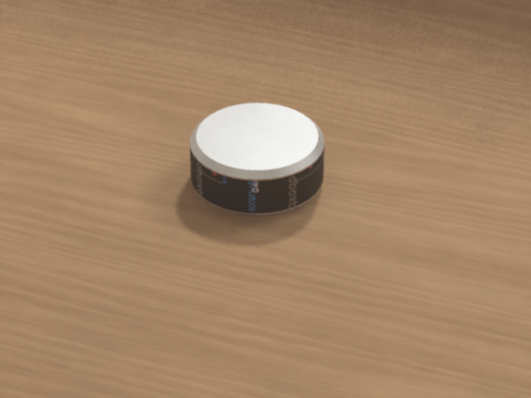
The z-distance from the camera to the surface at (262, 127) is one hundred eighteen centimetres.
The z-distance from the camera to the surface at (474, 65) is one hundred thirty-one centimetres.
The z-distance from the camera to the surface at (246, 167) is one hundred fourteen centimetres.
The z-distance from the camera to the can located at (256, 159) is one hundred fifteen centimetres.
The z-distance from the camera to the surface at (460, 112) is one hundred twenty-six centimetres.
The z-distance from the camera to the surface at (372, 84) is one hundred twenty-eight centimetres.
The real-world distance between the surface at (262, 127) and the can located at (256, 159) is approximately four centimetres.
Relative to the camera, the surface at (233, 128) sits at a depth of one hundred seventeen centimetres.
